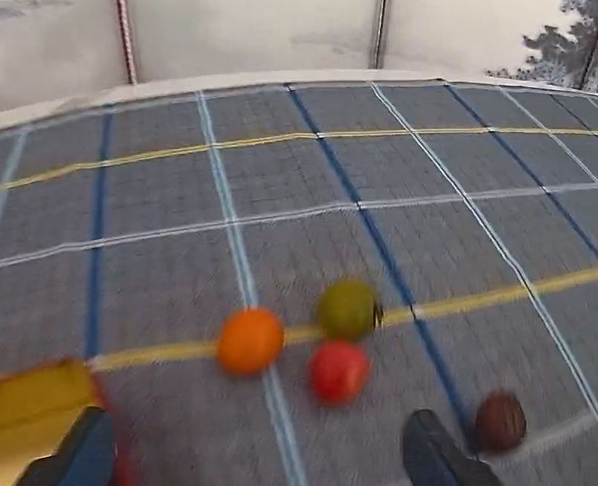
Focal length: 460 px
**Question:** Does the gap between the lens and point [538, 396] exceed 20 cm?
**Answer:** Yep

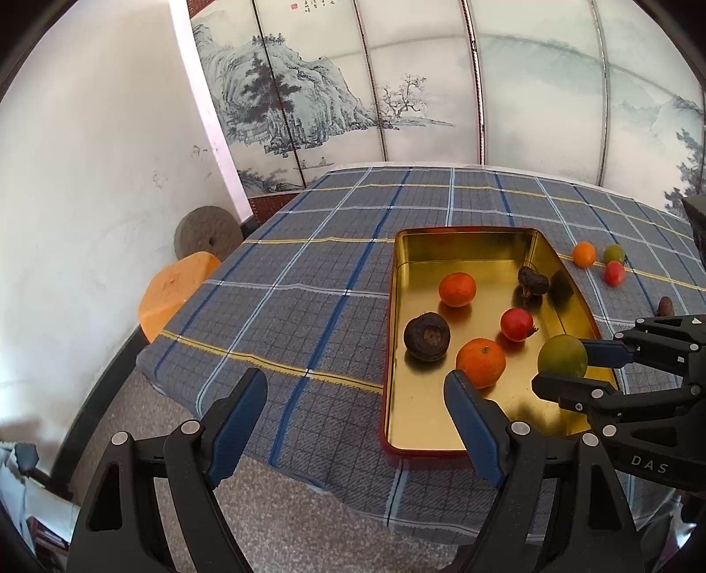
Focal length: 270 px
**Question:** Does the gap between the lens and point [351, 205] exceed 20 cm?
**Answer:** Yep

